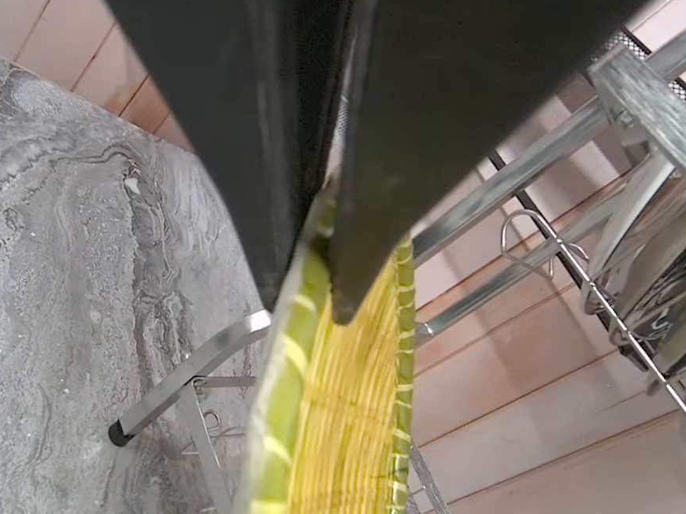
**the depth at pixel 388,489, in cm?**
Approximately 19 centimetres.

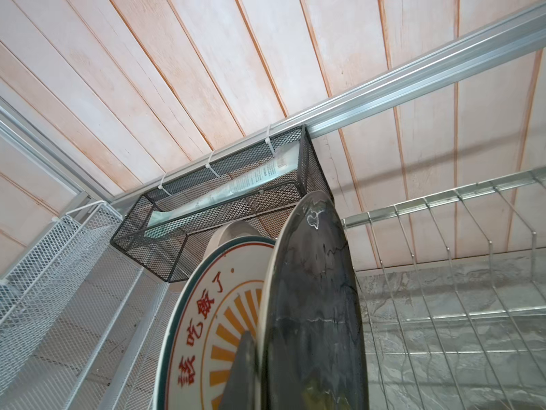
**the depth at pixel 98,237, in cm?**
Approximately 35 centimetres.

